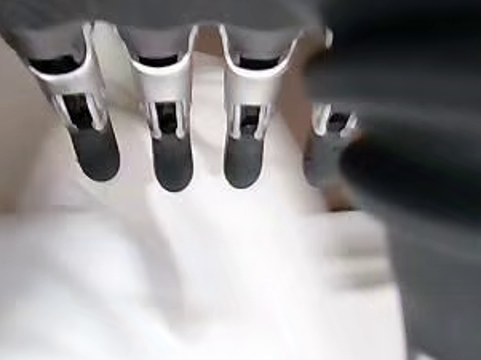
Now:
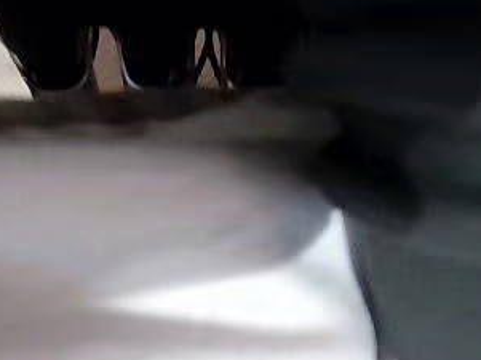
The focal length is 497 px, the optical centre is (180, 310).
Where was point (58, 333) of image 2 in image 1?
out of view
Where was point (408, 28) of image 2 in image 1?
on the gripper
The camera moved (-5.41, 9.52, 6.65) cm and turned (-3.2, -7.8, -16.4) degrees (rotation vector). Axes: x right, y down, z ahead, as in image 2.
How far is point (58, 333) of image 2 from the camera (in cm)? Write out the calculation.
Same point in image 1: out of view, so can't triangulate
Depth by eye: about 11.7 cm
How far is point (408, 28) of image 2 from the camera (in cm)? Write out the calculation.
Same point in image 1: it moves with the camera, so can't triangulate
Depth by eye: about 6.6 cm
